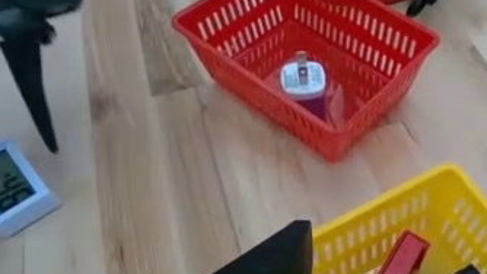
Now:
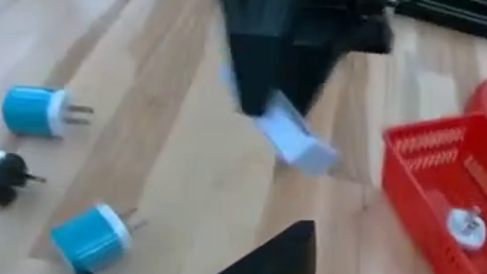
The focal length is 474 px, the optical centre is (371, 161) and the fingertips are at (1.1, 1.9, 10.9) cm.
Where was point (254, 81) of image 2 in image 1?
out of view
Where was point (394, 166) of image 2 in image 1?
[207, 54]
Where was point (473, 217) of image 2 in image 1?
[304, 64]
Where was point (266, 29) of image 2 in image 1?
out of view
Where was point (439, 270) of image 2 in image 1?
[297, 132]
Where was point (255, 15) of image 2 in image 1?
out of view
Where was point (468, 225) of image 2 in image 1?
[302, 73]
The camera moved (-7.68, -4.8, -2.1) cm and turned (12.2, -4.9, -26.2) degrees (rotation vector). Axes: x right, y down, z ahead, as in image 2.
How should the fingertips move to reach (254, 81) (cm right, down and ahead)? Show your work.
Match in image 1: out of view, so can't triangulate
Depth ~ 21.1 cm
Right of the camera = (x - centre x) * depth / focal length = (254 - 371) * 21.1 / 474 = -5.2 cm
Down from the camera = (y - centre y) * depth / focal length = (81 - 161) * 21.1 / 474 = -3.6 cm
From the fingertips = (right, down, depth) - fingertips = (-5.2, -3.6, 21.1) - (1.1, 1.9, 10.9) = (-6.3, -5.5, 10.2) cm
If I closed now, would that point be between the fingertips? no
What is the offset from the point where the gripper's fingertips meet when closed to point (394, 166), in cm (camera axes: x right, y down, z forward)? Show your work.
Match in image 1: (207, 54)
Lens distortion: small
Without the rotation = (207, 54) rotated by (-12.2, 4.9, 26.2) degrees = (293, 106)
Shift in x = 293 - 394 = -101 px
Pixels from centre = 293 - 371 = -78 px
Depth = (focal length * move right - pixels from centre * move ahead) / shift = (474 * (-7.68) - (-78) * (-2.1)) / (-101) = (-3640.32 - 163.8) / (-101) = -3804.12 / (-101) = 37.7 cm
Right of the camera = (x - centre x) * depth / focal length = (394 - 371) * 37.7 / 474 = 1.8 cm
Down from the camera = (y - centre y) * depth / focal length = (166 - 161) * 37.7 / 474 = 0.4 cm
From the fingertips = (right, down, depth) - fingertips = (1.8, 0.4, 37.7) - (1.1, 1.9, 10.9) = (0.7, -1.5, 26.8) cm
If I closed now, would that point be between the fingertips? no
